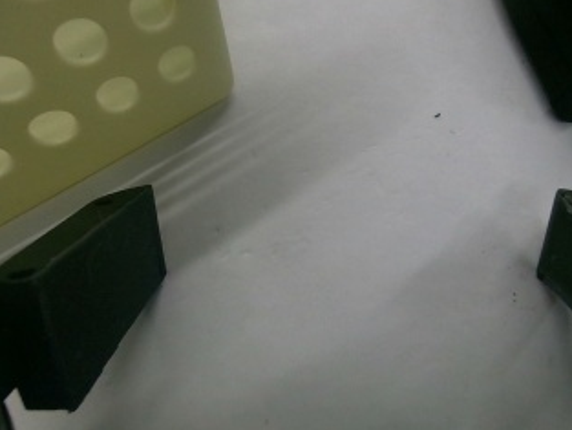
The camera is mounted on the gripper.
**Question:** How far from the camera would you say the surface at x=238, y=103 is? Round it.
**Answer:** 12 cm

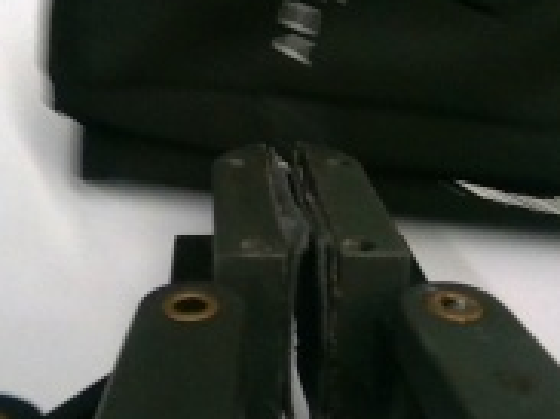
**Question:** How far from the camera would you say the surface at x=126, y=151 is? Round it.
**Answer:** 12 cm

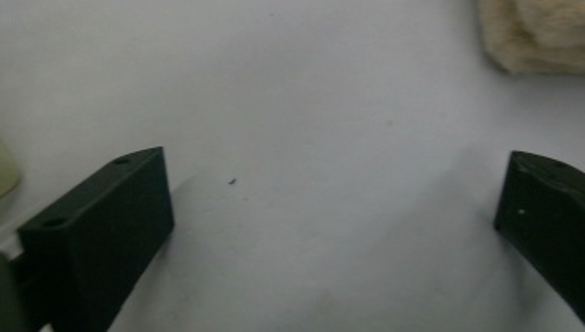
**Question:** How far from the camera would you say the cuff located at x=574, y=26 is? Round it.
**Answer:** 10 cm

